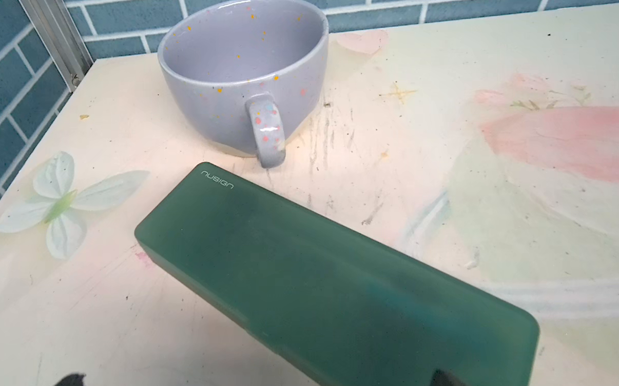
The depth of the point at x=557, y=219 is 222 millimeters.
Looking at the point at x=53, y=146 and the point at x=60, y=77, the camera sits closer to the point at x=53, y=146.
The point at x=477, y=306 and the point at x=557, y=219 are 83 millimeters apart.
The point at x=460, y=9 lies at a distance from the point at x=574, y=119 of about 186 millimeters.
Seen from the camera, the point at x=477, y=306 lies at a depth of 181 millimeters.
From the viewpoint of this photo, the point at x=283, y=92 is 217 millimeters away.
